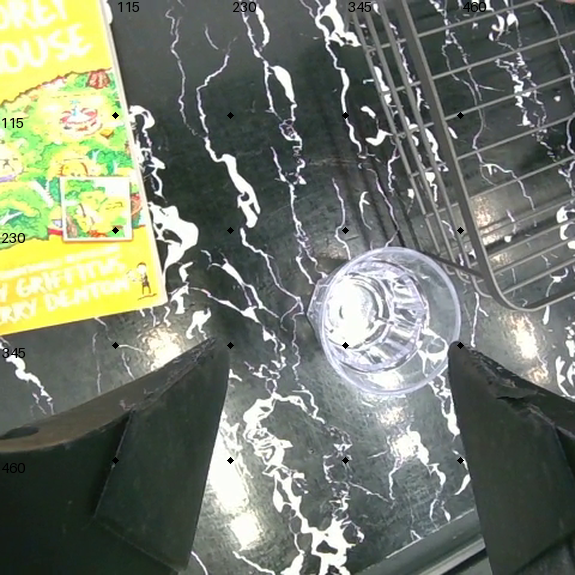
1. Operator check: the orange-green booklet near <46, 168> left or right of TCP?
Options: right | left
left
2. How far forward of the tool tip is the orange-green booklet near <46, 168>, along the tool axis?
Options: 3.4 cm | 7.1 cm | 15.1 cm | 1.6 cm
15.1 cm
